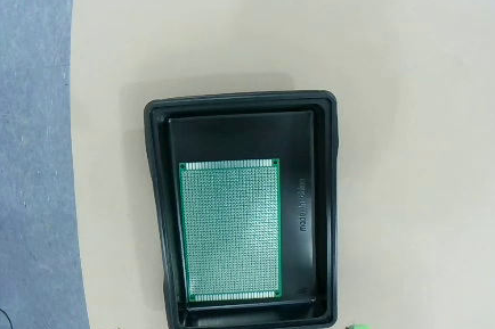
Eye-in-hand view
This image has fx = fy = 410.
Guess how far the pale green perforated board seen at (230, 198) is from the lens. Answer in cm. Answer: around 32.5 centimeters
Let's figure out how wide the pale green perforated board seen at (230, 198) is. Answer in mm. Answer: around 78 millimeters
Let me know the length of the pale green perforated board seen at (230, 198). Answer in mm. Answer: around 116 millimeters
